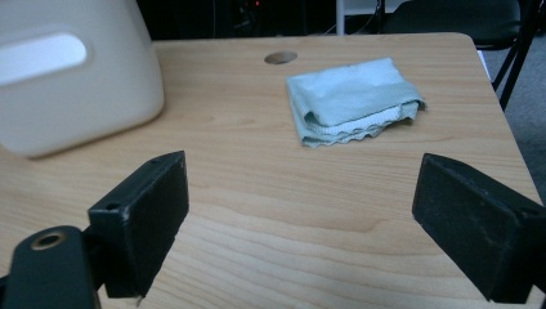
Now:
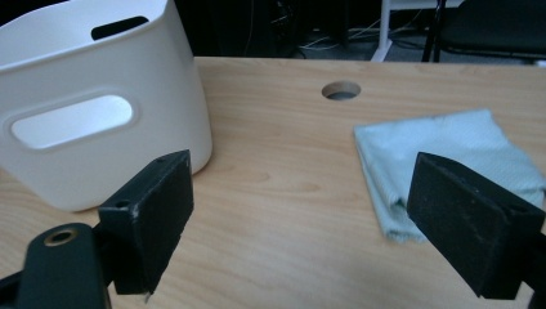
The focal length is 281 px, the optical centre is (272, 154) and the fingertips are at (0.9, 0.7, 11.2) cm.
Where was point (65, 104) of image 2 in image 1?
[20, 40]
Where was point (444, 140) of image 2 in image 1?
[356, 81]
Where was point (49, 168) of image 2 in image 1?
[6, 106]
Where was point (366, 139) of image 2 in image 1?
[294, 84]
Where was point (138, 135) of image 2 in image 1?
[90, 76]
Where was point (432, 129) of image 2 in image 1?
[347, 74]
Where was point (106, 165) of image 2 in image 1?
[62, 106]
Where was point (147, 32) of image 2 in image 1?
out of view
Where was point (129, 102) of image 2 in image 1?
[82, 42]
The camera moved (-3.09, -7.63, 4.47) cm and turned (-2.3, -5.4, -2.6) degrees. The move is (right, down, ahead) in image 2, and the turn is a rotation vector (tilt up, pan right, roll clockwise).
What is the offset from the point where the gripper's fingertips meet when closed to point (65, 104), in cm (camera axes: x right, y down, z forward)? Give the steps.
In image 1: (20, 40)
Lens distortion: small
Corrected for the turn = (20, 40) rotated by (2.3, 5.4, 2.6) degrees = (66, 26)
Disparity in y = 26 - 104 = -78 px
Pixels from centre = 26 - 154 = -128 px
Depth = (focal length × move down - pixels from centre × move ahead) / disparity = (281 × (-7.63) - (-128) × 4.47) / (-78) = (-2144.03 - (-572.16)) / (-78) = -1571.87 / (-78) = 20.2 cm
Right of the camera ≈ -15.1 cm
Down from the camera ≈ -3.6 cm
From the fingertips = (right, down, depth) - fingertips = (-15.1, -3.6, 20.2) - (0.9, 0.7, 11.2) = (-16.0, -4.3, 9.0) cm
Between the fingers? no
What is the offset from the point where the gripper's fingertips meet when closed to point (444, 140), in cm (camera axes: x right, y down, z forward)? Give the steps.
In image 1: (356, 81)
Lens distortion: small
Corrected for the turn = (356, 81) rotated by (2.3, 5.4, 2.6) degrees = (391, 71)
Disparity in y = 71 - 140 = -69 px
Pixels from centre = 71 - 154 = -83 px
Depth = (focal length × move down - pixels from centre × move ahead) / disparity = (281 × (-7.63) - (-83) × 4.47) / (-69) = (-2144.03 - (-371.01)) / (-69) = -1773.02 / (-69) = 25.7 cm
Right of the camera ≈ 15.9 cm
Down from the camera ≈ -1.2 cm
From the fingertips = (right, down, depth) - fingertips = (15.9, -1.2, 25.7) - (0.9, 0.7, 11.2) = (15.0, -1.9, 14.5) cm
Between the fingers? no
